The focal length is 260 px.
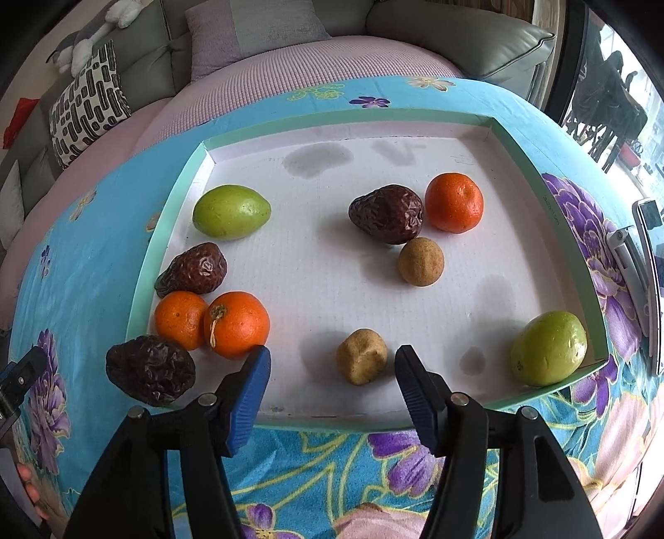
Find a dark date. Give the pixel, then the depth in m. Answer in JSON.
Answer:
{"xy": [150, 375], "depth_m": 0.091}

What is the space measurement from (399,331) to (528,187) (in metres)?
0.17

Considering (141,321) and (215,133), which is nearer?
(141,321)

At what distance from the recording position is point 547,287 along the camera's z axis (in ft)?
0.42

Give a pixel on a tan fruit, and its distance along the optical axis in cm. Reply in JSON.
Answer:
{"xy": [362, 362], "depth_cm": 11.0}

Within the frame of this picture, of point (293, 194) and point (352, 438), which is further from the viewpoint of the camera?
point (293, 194)

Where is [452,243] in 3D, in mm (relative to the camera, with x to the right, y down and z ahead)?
(80, -27, 151)

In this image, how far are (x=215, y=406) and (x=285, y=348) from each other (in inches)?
2.64

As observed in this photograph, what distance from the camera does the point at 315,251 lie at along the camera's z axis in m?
0.16

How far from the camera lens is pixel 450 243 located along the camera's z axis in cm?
15.1

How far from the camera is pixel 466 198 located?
0.422ft

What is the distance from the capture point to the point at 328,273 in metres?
0.15

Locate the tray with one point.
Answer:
[542, 199]

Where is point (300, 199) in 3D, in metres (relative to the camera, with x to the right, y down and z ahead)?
(-0.023, -0.064, 0.183)

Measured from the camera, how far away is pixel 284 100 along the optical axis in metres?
0.28

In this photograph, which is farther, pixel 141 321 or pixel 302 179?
pixel 302 179

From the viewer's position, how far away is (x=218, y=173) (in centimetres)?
21.7

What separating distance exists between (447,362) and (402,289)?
1.93 inches

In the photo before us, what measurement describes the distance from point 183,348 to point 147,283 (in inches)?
2.87

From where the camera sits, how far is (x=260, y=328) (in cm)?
12.3
